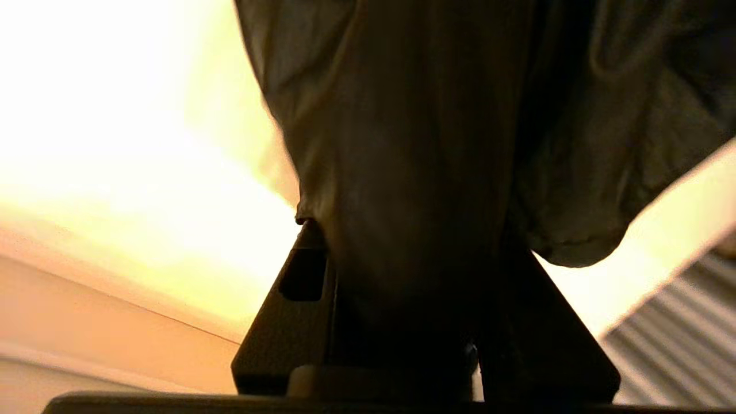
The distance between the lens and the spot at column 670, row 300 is 0.56 m.
